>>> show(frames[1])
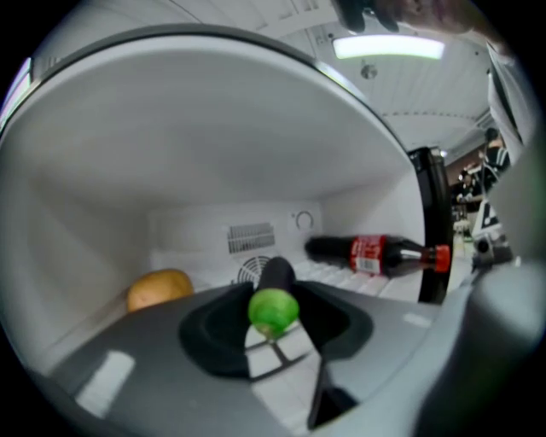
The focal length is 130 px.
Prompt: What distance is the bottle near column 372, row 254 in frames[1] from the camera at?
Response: About 14.0 centimetres.

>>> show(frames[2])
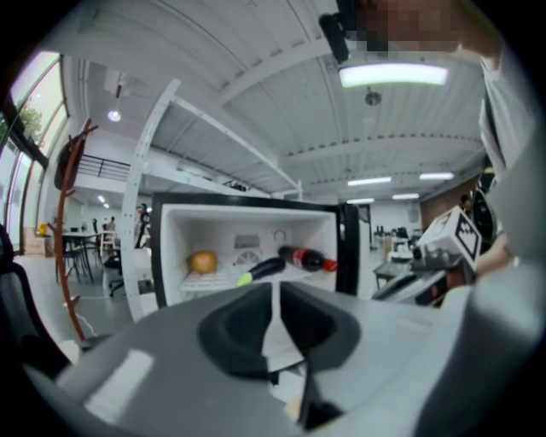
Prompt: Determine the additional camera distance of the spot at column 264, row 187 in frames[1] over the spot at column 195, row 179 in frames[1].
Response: About 5.7 centimetres.

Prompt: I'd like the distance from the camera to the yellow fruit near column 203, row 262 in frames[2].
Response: About 27.9 centimetres.

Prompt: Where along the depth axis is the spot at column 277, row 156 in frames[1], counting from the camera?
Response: About 9.3 centimetres.

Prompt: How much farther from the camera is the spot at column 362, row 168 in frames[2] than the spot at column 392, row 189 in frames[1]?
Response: 290.3 centimetres.

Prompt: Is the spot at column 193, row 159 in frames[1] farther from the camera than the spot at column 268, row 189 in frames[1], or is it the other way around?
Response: The spot at column 268, row 189 in frames[1].

